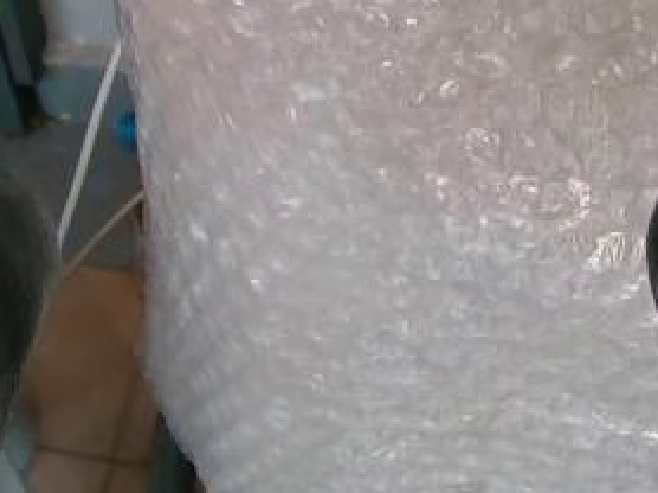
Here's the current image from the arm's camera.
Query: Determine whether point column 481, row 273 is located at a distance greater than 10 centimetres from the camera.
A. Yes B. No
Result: A. Yes
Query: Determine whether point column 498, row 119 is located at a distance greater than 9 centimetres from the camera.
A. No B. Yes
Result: B. Yes
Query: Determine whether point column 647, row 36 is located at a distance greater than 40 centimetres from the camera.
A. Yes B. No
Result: B. No
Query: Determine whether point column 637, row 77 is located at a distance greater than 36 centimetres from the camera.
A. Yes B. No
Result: B. No
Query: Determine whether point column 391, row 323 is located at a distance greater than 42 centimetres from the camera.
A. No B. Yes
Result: A. No
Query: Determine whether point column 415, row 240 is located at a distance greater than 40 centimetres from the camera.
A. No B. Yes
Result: A. No
